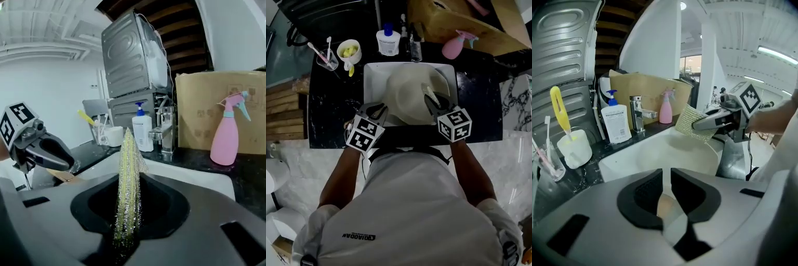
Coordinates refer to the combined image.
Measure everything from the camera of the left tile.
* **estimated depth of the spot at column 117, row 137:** 436 mm
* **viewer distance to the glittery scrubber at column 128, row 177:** 79 mm
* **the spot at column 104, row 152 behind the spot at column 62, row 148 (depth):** 216 mm
